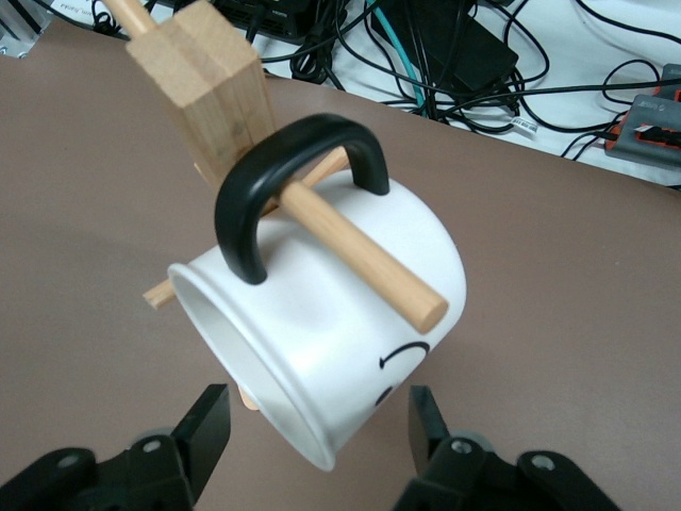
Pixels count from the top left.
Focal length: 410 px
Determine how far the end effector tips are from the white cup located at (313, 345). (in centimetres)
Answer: The white cup located at (313, 345) is 5.4 centimetres away.
